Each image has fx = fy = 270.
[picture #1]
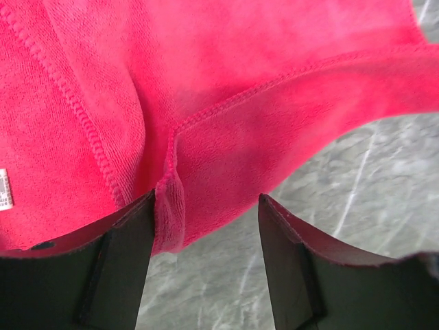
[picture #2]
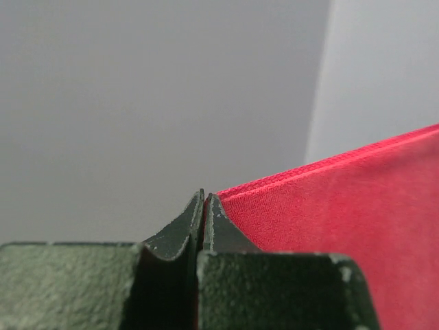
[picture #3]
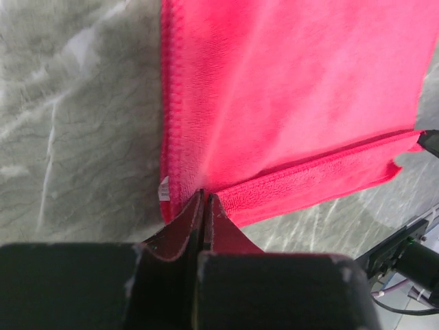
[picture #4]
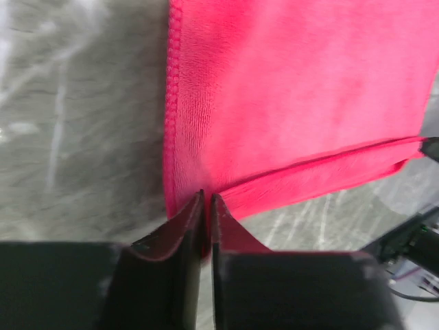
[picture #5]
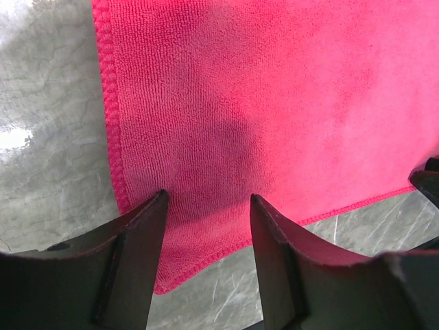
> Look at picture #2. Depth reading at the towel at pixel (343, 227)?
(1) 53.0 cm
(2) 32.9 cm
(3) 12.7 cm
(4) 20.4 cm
(4) 20.4 cm
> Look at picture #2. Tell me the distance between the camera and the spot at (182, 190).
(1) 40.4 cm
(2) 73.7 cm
(2) 73.7 cm
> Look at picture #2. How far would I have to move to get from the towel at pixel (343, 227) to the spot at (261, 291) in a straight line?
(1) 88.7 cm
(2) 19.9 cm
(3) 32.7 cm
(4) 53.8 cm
(2) 19.9 cm
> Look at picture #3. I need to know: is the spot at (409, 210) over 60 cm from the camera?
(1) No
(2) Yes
(1) No
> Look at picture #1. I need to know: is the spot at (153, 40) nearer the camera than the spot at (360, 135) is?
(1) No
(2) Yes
(2) Yes
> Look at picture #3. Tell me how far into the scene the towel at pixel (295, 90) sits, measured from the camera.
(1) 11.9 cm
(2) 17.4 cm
(2) 17.4 cm
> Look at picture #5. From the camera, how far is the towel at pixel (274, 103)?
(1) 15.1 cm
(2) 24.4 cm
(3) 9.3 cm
(1) 15.1 cm
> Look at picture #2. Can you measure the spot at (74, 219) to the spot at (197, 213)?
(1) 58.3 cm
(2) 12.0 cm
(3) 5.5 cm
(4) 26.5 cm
(1) 58.3 cm
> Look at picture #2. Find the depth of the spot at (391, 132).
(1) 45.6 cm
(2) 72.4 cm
(2) 72.4 cm
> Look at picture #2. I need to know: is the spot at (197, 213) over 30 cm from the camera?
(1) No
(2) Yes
(1) No
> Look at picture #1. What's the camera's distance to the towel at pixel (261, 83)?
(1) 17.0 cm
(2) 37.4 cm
(1) 17.0 cm
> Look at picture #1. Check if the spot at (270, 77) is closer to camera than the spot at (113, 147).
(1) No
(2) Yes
(1) No
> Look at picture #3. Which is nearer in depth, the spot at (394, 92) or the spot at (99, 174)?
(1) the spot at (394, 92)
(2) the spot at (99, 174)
(2) the spot at (99, 174)
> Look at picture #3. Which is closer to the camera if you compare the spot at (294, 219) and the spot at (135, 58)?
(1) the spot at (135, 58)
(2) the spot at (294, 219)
(1) the spot at (135, 58)
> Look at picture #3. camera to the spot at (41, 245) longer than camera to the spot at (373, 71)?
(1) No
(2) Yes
(1) No
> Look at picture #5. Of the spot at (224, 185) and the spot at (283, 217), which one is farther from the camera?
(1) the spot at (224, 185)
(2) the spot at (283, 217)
(1) the spot at (224, 185)
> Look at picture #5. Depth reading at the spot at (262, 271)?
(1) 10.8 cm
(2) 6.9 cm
(1) 10.8 cm
